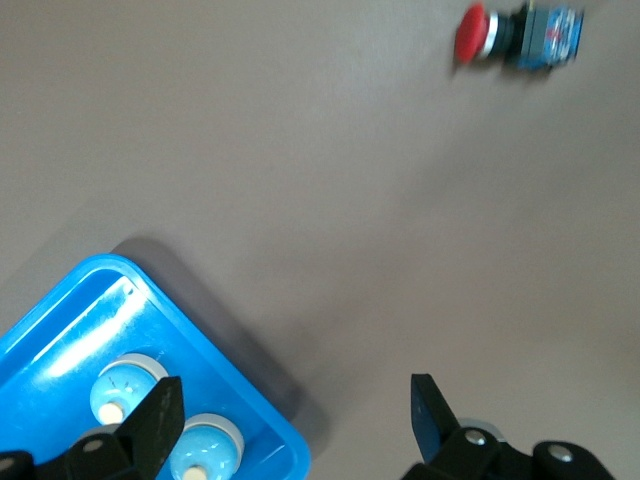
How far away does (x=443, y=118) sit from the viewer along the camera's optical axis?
30.8 centimetres

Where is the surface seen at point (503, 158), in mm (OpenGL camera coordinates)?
(147, 67, -312)

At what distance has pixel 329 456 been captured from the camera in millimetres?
364

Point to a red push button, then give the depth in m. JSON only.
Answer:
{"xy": [520, 33], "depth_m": 0.271}

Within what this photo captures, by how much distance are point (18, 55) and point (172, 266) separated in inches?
8.25

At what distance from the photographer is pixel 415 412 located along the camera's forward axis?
0.464 feet

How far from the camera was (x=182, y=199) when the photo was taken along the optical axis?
0.327 m

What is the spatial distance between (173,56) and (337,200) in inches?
6.89

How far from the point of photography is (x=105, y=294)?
1.111 feet

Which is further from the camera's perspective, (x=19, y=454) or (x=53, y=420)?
(x=53, y=420)

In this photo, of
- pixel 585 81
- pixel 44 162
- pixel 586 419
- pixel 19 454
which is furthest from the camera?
pixel 586 419

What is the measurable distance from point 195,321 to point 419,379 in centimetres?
25.4

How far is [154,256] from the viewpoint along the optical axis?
336 mm

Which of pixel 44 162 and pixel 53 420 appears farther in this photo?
pixel 53 420

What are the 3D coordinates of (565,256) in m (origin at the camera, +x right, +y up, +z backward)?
(0.205, -0.013, -0.323)

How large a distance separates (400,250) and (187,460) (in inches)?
9.93

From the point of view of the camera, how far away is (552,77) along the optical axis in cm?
30.0

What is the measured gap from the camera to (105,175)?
1.067 ft
